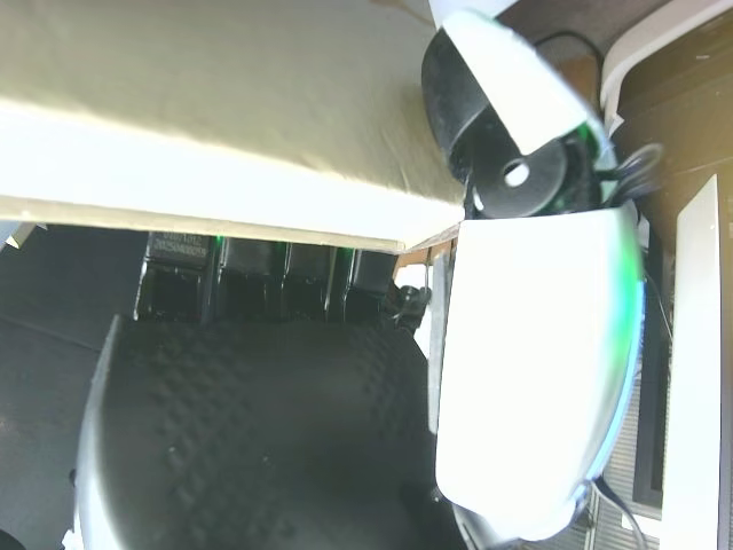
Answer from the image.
- What's the depth to the surface at (679, 504)?
a: 35.5 inches
b: 24.7 inches
c: 17.2 inches
d: 50.9 inches
- c
- Where along the depth axis is the surface at (701, 197), counting from the camera?
a: 21.1 inches
b: 78.1 inches
c: 150.5 inches
d: 40.6 inches
- a
- Of the surface at (703, 332) and the surface at (649, 524), which one is farther from the camera?
a: the surface at (703, 332)
b: the surface at (649, 524)
- b
- Please report the distance between the lens and the surface at (662, 196).
a: 23.8 inches
b: 84.7 inches
c: 44.9 inches
d: 159.9 inches
- a
- What's the depth of the surface at (636, 36) in this frame?
a: 34.4 inches
b: 20.9 inches
- b
- Range to the surface at (609, 120)?
a: 14.4 inches
b: 22.0 inches
- b
